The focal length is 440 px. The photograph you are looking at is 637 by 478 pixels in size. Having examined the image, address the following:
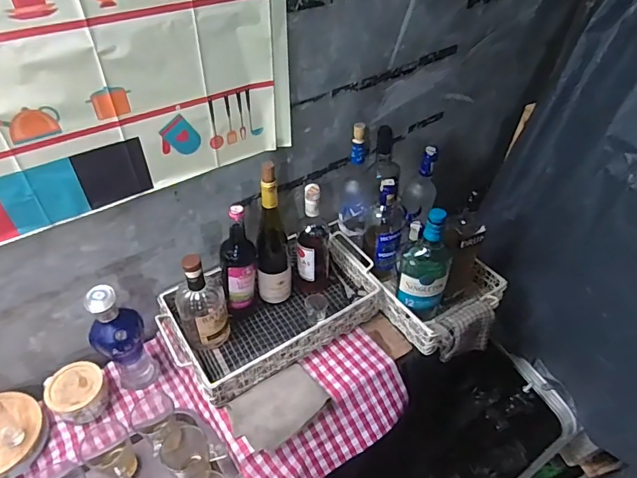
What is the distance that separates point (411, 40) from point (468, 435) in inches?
39.89

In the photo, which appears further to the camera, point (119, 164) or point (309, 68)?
point (309, 68)

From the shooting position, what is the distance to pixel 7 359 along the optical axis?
79.3 cm

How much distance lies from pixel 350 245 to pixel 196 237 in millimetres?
348

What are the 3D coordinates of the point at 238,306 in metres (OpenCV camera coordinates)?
(-0.166, 0.141, 0.912)

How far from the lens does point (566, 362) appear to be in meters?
0.99

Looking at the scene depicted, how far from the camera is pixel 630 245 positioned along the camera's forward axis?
777 millimetres

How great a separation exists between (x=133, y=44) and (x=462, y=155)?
0.95 metres

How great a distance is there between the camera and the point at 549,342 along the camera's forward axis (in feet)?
3.34

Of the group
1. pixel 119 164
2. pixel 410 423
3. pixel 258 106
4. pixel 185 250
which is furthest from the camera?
pixel 410 423

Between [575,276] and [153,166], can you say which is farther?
[575,276]

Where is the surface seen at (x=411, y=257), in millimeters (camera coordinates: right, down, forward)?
(183, 36, 872)

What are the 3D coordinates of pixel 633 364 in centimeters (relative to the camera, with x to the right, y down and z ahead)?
(61.5, 24.5, 85.9)

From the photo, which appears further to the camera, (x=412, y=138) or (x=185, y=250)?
(x=412, y=138)

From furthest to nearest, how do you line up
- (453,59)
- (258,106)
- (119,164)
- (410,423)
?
(410,423) → (453,59) → (258,106) → (119,164)

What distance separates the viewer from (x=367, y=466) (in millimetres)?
1329

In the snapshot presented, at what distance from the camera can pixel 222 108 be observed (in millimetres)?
757

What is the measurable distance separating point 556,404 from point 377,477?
1.954 feet

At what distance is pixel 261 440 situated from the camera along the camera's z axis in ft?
2.56

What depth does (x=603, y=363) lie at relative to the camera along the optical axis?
2.996ft

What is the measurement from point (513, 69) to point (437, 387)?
0.90 metres

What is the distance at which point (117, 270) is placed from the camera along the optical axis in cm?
82.3

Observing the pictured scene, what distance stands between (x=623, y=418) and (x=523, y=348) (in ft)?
0.78
